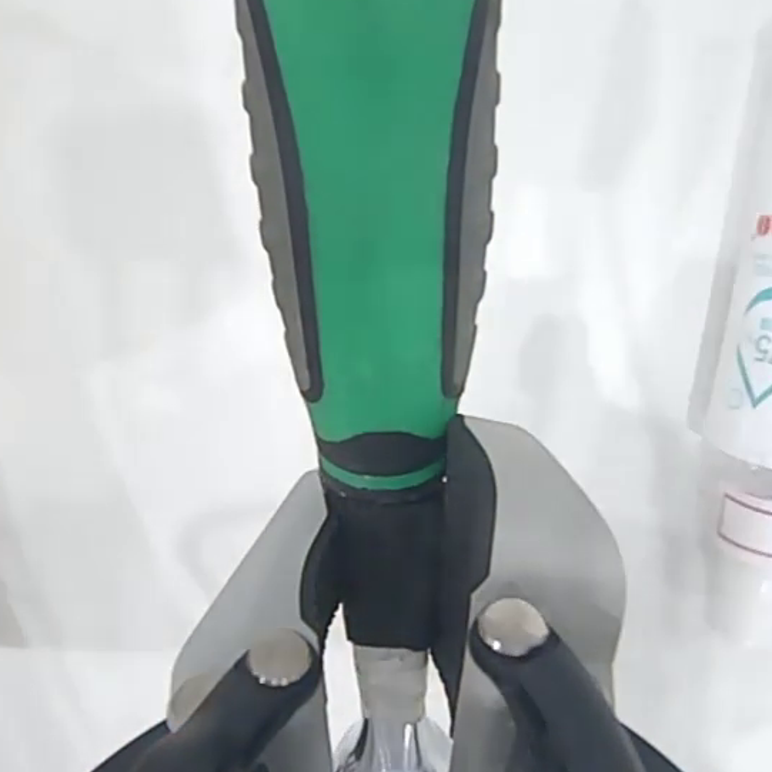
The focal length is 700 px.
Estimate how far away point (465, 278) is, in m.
0.086
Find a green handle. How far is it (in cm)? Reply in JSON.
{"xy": [370, 22], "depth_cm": 6.4}
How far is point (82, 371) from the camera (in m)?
0.242
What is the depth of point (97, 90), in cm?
20.4
